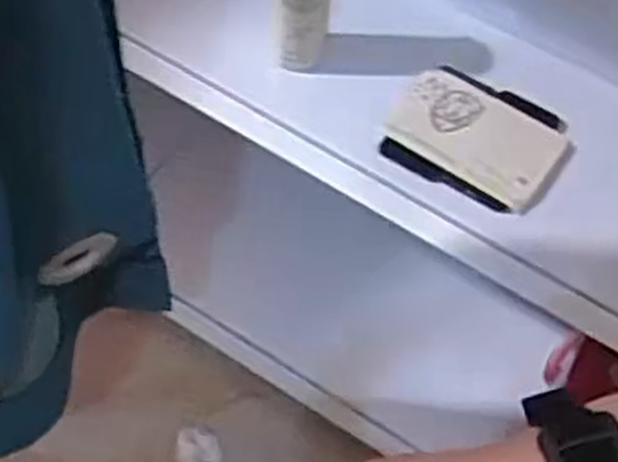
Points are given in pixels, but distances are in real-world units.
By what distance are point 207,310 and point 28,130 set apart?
2.206 feet

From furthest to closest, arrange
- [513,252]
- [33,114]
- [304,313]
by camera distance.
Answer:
[304,313]
[513,252]
[33,114]

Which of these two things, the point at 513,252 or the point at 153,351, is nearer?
the point at 513,252

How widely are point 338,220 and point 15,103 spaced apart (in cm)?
69.0

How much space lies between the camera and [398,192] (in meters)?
0.966

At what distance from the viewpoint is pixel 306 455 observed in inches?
54.84

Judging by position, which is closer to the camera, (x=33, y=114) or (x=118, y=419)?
(x=33, y=114)

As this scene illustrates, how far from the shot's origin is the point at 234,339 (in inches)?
54.31

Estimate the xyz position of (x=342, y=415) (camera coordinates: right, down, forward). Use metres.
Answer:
(0.048, 0.263, 1.329)

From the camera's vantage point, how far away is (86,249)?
81.6 cm

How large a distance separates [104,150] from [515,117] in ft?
1.637

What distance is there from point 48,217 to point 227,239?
1.763 ft

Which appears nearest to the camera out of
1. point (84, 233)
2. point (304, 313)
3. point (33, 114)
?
point (33, 114)

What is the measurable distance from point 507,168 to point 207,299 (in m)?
0.535

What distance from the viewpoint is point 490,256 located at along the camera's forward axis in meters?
0.955

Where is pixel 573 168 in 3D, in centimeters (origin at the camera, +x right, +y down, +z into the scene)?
(29.2, -6.9, 100.3)

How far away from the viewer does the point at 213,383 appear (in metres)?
1.475

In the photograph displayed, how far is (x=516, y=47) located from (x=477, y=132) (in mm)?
132

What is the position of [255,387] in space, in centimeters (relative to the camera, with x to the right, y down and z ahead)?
(-8.2, 23.8, 142.0)

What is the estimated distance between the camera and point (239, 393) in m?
1.467

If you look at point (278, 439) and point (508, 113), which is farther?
point (278, 439)

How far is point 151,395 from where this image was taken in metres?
1.452

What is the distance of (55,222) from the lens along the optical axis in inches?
31.04
